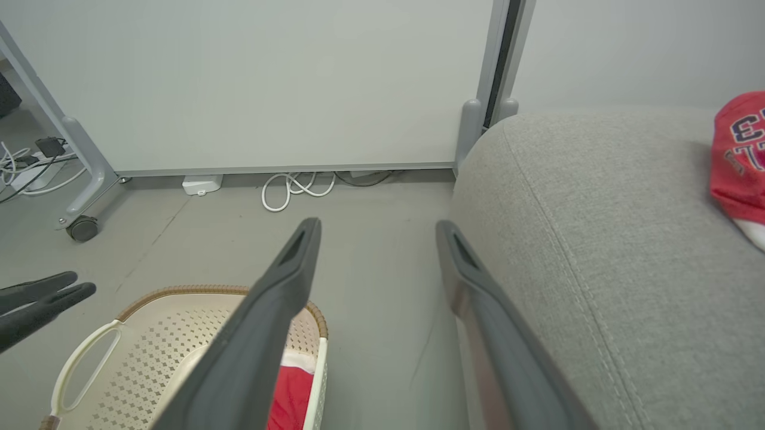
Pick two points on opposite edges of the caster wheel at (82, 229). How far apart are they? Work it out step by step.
Real size ≈ 6.5 cm
Edge pixels: (73, 239), (94, 218)
Apparent size = sqrt((94 - 73)^2 + (239 - 218)^2) = 30 px
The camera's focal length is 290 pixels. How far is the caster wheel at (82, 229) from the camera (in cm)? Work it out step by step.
Distance from the camera = focal length * real size / apparent size = 290 * 6.5 / 30 = 62.8 cm
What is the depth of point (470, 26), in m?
0.53
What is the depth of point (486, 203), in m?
0.30
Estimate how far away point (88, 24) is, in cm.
52.0
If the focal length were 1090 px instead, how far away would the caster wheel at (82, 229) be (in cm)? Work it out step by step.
Distance from the camera = focal length * real size / apparent size = 1090 * 6.5 / 30 = 236.2 cm
